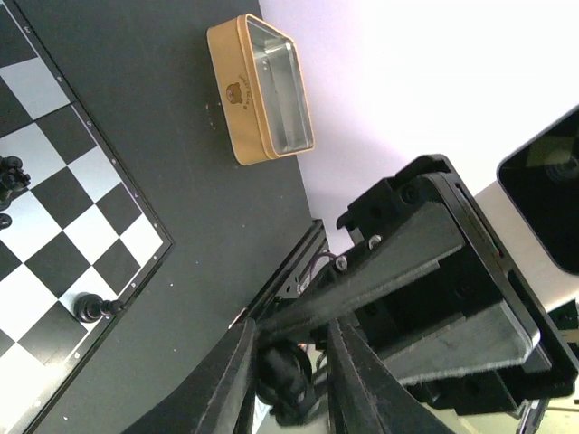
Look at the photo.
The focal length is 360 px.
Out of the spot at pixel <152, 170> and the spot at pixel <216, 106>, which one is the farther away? The spot at pixel <216, 106>
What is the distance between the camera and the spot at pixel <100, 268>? Roughly 253 mm
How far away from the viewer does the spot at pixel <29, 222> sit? Roughly 212 mm
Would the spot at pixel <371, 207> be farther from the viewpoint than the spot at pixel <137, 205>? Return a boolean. False
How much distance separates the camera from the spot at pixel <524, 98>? Roughly 580 mm
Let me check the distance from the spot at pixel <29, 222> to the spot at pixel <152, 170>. Roughly 133 mm
